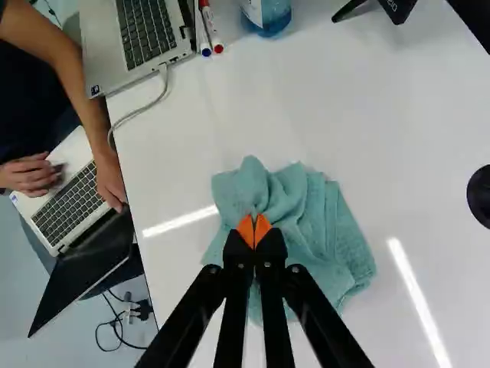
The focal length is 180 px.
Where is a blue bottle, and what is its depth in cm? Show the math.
Location: (266, 17)
Edges: (243, 18), (290, 18)
Size in the image = 290 − 243 = 47 px
Real size ≈ 7.5 cm
Depth = focal length × real size ÷ size in the image = 180 × 7.5 ÷ 47 = 28.7 cm
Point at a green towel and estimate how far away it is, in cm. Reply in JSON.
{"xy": [302, 203], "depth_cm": 22.8}
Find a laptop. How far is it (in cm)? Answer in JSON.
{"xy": [130, 36], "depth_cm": 33.8}
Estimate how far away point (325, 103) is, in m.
0.271
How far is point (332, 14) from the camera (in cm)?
29.0
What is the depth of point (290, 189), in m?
0.232
